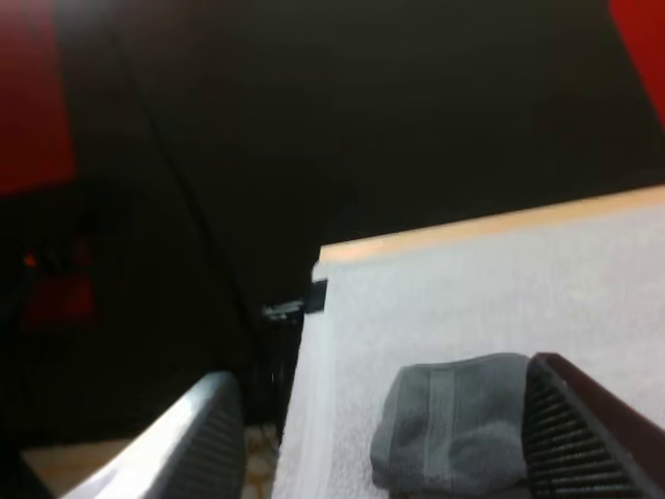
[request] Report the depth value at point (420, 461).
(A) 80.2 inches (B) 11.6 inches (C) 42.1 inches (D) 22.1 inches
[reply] (D) 22.1 inches
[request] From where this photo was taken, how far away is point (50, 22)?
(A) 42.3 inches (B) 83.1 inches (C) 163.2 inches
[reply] (A) 42.3 inches
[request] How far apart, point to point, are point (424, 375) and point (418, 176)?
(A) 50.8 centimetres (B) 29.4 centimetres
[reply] (A) 50.8 centimetres
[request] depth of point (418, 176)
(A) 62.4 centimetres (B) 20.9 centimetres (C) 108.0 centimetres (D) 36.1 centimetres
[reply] (C) 108.0 centimetres
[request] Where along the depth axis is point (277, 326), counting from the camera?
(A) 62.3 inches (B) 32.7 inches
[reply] (B) 32.7 inches
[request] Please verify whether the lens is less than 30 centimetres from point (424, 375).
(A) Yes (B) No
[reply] (B) No
